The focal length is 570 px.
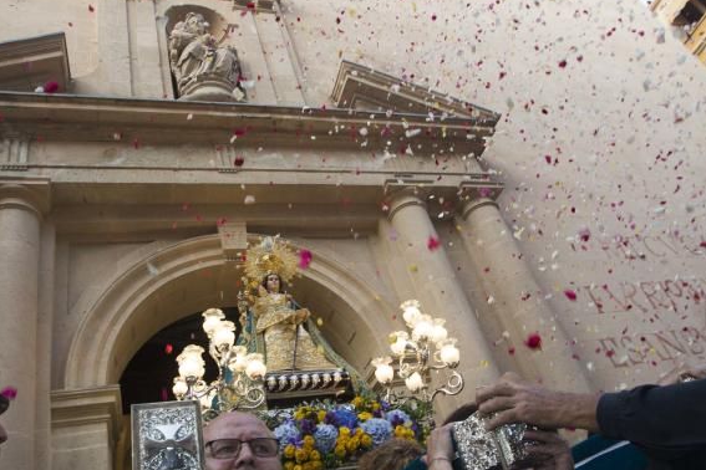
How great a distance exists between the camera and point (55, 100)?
6.45m

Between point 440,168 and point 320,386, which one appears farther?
point 440,168

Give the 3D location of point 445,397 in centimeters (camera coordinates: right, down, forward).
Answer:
(98, 175, 608)

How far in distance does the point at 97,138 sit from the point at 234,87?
251cm

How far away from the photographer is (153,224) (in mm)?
6854

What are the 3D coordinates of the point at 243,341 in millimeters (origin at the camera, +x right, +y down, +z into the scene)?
(-1245, 1209, 6310)

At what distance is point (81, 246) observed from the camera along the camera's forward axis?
6.59 meters

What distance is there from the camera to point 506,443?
87.1 inches

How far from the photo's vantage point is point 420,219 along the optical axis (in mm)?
7508

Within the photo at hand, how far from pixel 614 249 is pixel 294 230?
4823mm

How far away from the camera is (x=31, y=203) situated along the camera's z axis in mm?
5987

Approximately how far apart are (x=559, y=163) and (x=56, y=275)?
25.7ft

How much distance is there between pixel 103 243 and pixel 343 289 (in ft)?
9.72

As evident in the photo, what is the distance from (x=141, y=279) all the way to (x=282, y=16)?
6310 mm

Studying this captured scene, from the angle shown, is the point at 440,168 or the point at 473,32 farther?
the point at 473,32

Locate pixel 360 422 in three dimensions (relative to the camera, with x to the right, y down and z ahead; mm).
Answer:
(62, 1769, 5267)

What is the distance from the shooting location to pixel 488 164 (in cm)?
937

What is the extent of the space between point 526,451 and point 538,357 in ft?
15.7

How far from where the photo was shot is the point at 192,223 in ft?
23.0

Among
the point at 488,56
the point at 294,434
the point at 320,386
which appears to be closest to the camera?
the point at 294,434

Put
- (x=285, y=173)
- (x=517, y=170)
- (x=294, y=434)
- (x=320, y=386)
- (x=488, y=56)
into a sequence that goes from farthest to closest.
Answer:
(x=488, y=56) > (x=517, y=170) > (x=285, y=173) > (x=320, y=386) > (x=294, y=434)

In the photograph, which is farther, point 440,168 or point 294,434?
point 440,168

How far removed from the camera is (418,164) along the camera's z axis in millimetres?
8128
